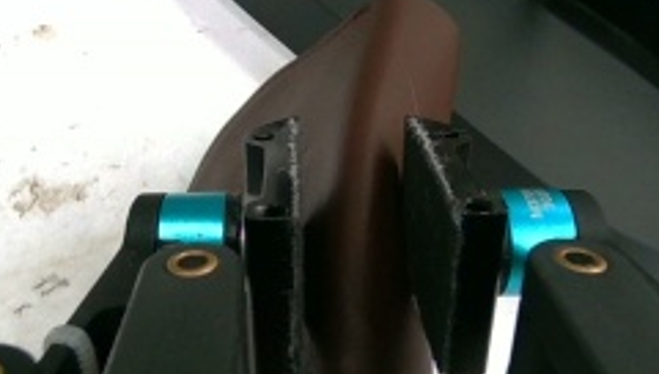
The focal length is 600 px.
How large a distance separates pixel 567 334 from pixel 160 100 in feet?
0.583

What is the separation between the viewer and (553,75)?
0.892ft

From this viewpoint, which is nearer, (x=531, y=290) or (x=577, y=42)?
(x=531, y=290)

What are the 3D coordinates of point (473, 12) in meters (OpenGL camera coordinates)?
(0.068, 0.083, -0.290)

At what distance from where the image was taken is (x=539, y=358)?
7.4cm

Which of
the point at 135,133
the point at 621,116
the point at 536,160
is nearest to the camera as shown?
the point at 135,133

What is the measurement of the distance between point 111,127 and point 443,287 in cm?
14.9

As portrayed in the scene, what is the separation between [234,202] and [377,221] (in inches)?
1.13

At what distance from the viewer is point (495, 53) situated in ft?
0.897

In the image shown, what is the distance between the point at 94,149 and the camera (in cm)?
19.4

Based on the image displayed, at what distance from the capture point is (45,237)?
0.171 m

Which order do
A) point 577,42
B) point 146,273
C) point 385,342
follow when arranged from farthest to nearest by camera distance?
point 577,42 → point 385,342 → point 146,273

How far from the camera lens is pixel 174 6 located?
245 mm

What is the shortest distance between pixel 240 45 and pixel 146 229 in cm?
16.7

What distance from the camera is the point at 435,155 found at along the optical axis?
98 mm

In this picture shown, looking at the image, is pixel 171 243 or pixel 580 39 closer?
pixel 171 243

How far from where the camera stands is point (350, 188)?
109 millimetres

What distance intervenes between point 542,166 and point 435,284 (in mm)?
160

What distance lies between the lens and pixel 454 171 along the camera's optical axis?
0.093m

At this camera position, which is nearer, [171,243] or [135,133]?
[171,243]

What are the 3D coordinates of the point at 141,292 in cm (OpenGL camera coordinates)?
(-2.2, -1.2, -6.7)

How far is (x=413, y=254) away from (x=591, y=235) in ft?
0.096

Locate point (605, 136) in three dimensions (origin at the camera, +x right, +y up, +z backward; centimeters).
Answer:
(11.5, 2.1, -25.4)
